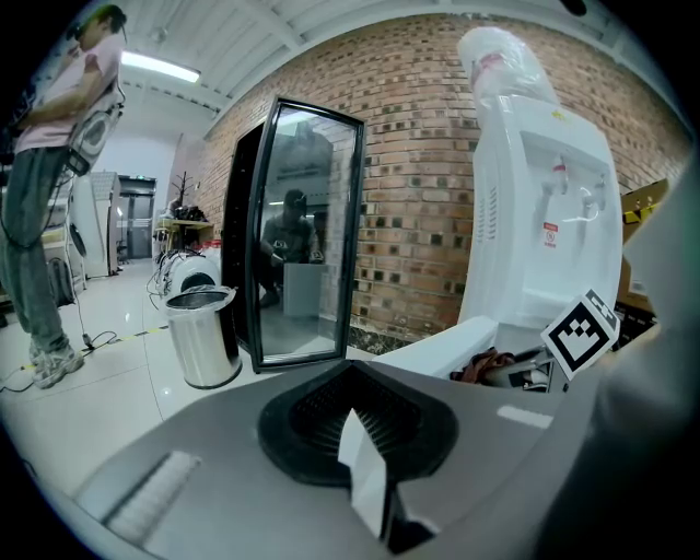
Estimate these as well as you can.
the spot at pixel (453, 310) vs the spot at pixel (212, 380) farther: the spot at pixel (453, 310)
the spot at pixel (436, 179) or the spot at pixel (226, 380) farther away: the spot at pixel (436, 179)
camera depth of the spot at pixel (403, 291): 688 millimetres
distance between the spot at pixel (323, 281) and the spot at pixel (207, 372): 533 millimetres
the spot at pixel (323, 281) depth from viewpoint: 602 millimetres
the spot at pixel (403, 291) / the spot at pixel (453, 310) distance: 222 millimetres
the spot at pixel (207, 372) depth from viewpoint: 414 millimetres
